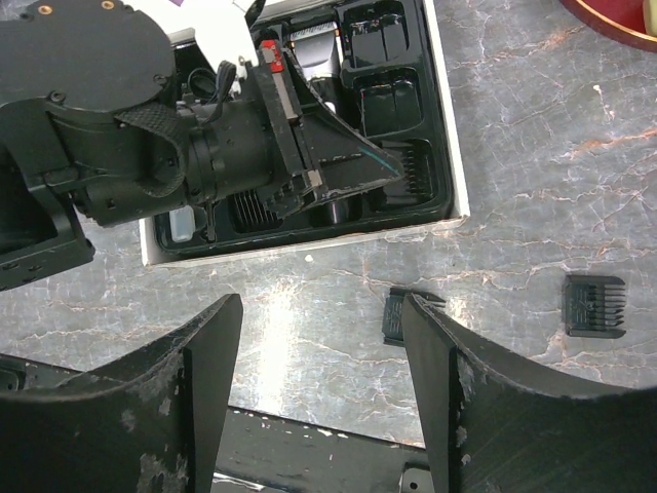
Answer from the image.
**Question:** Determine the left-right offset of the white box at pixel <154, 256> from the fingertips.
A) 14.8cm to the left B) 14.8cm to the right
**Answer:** A)

